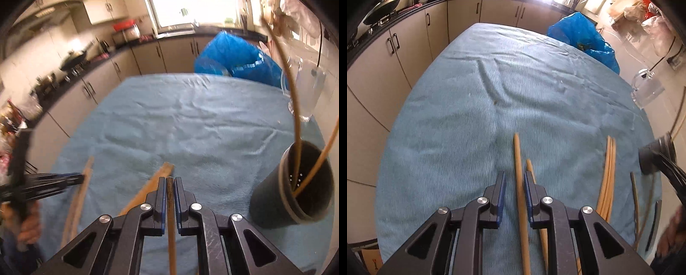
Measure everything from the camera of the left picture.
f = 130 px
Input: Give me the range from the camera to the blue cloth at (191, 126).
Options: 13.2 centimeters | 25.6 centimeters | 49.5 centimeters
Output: 25.6 centimeters
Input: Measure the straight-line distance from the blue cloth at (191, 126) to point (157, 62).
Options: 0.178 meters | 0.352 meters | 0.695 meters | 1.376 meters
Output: 1.376 meters
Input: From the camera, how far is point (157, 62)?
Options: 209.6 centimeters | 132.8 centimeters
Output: 132.8 centimeters
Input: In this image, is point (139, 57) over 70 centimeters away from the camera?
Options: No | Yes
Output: Yes
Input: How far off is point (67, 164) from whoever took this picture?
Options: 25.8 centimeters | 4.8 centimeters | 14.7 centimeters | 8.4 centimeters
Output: 25.8 centimeters
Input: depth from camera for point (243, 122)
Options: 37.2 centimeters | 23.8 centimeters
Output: 23.8 centimeters
